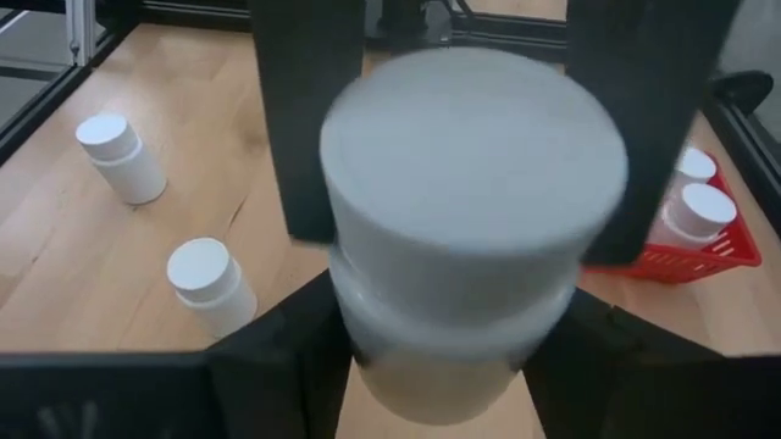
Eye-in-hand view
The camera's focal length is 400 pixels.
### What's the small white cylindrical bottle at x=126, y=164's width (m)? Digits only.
0.038

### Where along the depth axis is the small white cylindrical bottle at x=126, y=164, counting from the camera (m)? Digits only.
0.315

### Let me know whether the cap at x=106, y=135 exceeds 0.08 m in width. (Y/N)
N

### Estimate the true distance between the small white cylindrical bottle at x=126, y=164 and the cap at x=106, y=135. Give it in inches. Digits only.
1.0

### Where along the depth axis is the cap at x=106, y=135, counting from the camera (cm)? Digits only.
29.8

